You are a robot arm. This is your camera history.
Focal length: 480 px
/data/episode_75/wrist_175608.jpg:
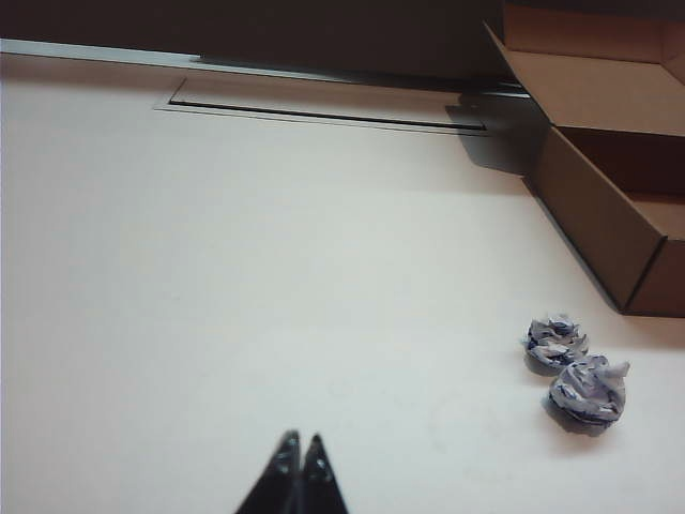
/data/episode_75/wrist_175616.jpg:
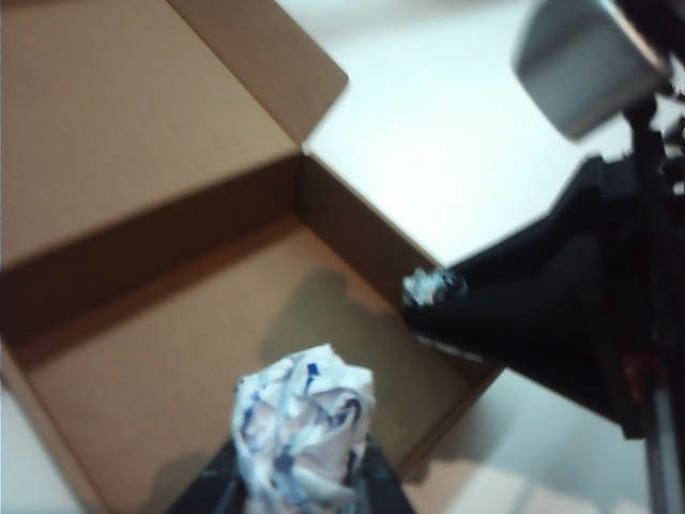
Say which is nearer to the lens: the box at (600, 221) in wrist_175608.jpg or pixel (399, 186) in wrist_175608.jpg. The box at (600, 221) in wrist_175608.jpg.
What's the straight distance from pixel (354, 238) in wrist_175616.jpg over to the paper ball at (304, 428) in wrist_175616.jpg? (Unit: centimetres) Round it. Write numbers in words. Twenty-five centimetres.
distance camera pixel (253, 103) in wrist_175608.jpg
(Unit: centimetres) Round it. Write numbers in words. Fifty-nine centimetres.
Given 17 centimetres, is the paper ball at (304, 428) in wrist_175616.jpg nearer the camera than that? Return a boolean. True
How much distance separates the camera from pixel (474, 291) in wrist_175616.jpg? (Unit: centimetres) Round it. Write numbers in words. Nineteen centimetres.
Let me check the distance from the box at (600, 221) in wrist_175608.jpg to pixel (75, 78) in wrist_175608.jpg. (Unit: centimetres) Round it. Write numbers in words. Sixty-one centimetres.
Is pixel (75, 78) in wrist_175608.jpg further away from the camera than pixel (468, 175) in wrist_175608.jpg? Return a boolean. True
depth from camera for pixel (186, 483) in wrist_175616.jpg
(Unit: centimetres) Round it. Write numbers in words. Twenty-four centimetres.
